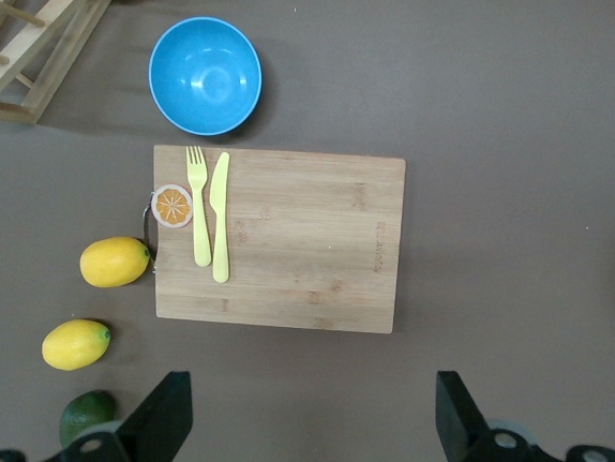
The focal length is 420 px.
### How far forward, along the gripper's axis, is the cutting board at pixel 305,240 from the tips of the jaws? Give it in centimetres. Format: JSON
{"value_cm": 38.9}

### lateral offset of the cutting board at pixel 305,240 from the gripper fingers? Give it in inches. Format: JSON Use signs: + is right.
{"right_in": -1.4}

